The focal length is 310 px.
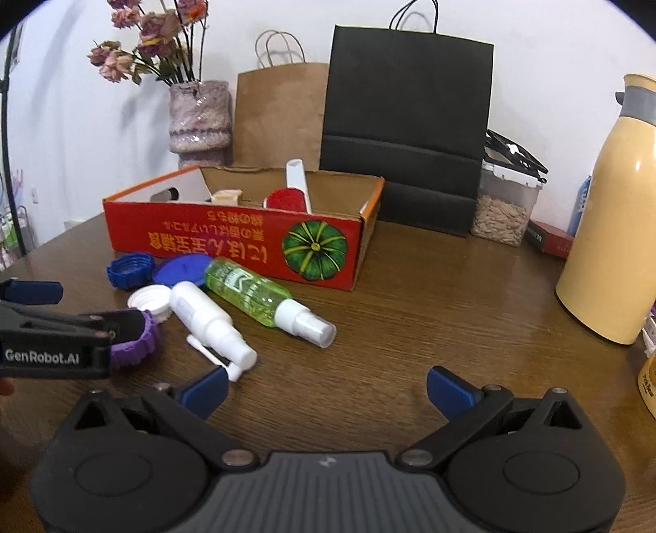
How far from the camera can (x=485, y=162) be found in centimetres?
39.0

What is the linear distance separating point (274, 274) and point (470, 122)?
1.182 ft

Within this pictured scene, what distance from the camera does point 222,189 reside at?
0.500 m

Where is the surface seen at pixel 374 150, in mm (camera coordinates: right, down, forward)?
(70, -227, 433)

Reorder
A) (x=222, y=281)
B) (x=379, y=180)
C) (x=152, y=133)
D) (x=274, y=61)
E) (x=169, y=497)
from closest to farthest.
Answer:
1. (x=169, y=497)
2. (x=222, y=281)
3. (x=379, y=180)
4. (x=274, y=61)
5. (x=152, y=133)

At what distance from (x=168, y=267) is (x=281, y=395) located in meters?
0.185

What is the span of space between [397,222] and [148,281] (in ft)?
1.216

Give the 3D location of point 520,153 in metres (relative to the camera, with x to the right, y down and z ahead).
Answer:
(0.320, -0.241, 0.397)

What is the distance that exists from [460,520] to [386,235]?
0.406 m

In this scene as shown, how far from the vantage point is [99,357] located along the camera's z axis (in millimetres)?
95

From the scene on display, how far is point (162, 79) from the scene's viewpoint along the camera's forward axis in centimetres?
43.1

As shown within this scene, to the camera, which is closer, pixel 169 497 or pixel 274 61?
pixel 169 497

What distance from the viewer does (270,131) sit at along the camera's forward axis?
1.633 ft

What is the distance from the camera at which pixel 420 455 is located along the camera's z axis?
2.28 inches

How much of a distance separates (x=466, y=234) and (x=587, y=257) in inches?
8.52

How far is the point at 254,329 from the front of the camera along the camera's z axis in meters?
0.230

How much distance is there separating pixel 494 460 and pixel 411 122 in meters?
0.463

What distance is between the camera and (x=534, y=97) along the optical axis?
38.0 centimetres

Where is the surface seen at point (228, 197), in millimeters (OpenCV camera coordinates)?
(-156, -154, 434)

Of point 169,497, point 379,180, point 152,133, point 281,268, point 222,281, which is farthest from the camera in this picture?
point 152,133

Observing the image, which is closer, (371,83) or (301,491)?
(301,491)

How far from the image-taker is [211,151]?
1.745ft
